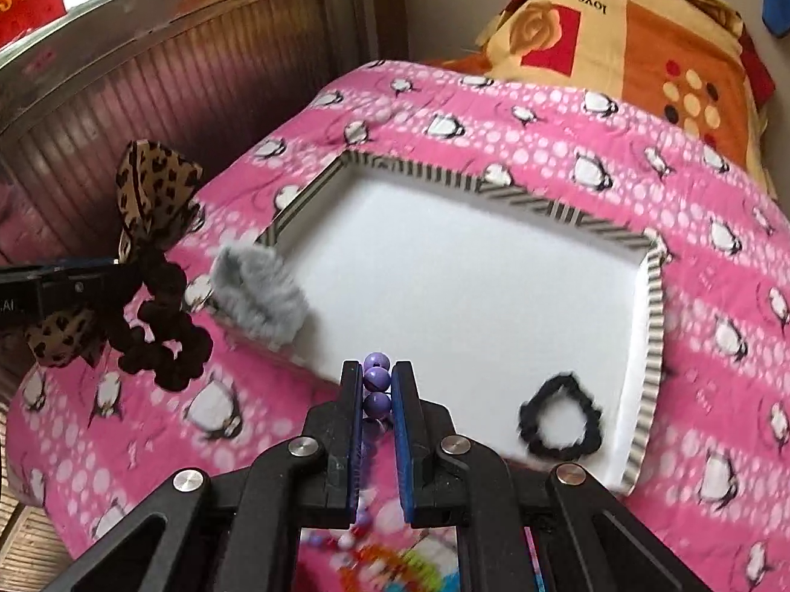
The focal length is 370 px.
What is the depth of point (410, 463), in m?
0.070
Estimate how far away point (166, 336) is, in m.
0.171
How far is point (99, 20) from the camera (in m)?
0.286
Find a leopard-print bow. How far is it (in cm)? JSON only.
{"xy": [158, 183], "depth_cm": 16.9}
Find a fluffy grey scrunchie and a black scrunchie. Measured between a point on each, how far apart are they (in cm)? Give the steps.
Fluffy grey scrunchie: pixel (255, 289), depth: about 24.9 cm
Black scrunchie: pixel (564, 382), depth: about 22.4 cm
Difference across the image: about 22.1 cm
Depth difference = 24.9 - 22.4 = 2.5 cm
Distance = sqrt(difference across the image^2 + depth difference^2) = sqrt(22.1^2 + 2.5^2) = 22.2 cm
